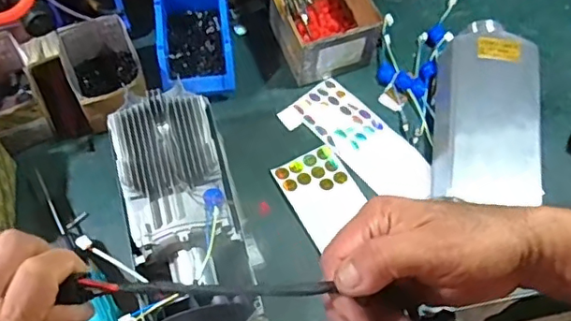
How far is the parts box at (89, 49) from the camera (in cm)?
87.8
